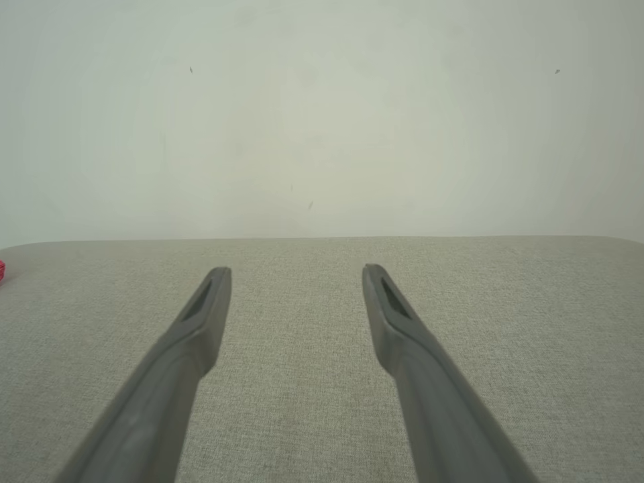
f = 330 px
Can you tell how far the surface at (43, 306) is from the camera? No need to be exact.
13 inches.
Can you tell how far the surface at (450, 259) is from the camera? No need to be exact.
15 inches.
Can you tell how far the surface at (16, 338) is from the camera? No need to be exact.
11 inches.
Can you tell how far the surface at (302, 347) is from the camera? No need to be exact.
10 inches.
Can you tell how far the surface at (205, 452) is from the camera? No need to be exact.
7 inches.
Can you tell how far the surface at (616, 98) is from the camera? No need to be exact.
20 inches.
